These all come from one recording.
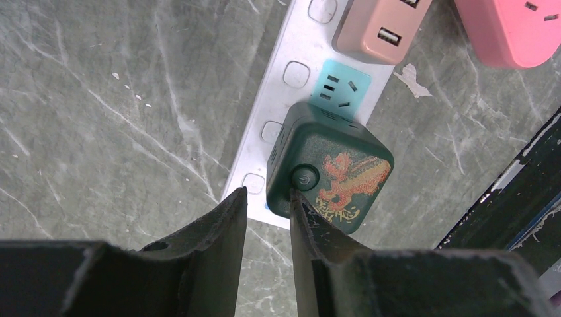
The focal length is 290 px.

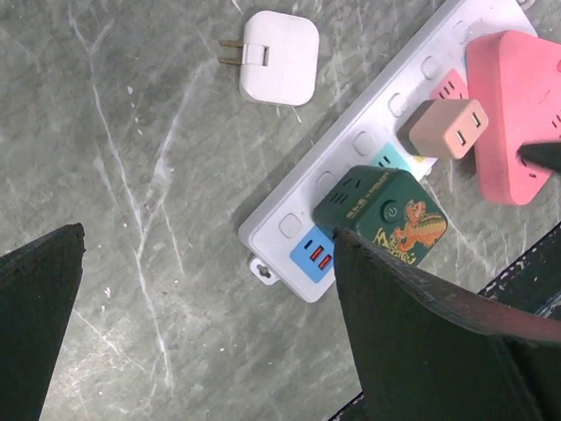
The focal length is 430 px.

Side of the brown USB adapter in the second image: right.
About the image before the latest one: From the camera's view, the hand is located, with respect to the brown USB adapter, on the left.
